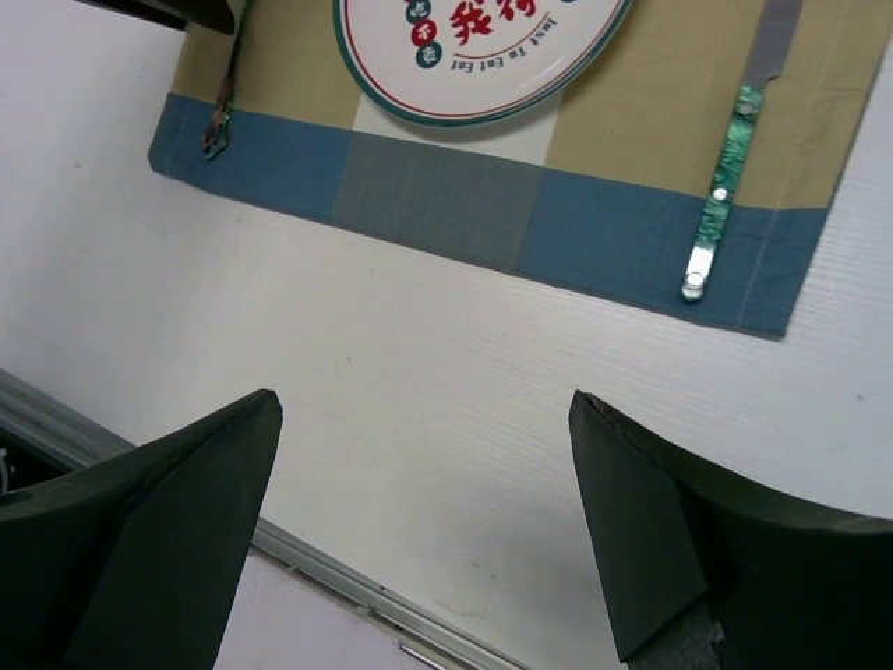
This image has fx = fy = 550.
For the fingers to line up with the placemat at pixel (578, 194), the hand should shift 81 millimeters right.
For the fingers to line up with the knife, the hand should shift 174 millimeters right.
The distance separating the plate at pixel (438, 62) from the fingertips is 283 millimeters.
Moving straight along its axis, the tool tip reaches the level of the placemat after 186 millimeters.
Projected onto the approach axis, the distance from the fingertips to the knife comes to 217 millimeters.
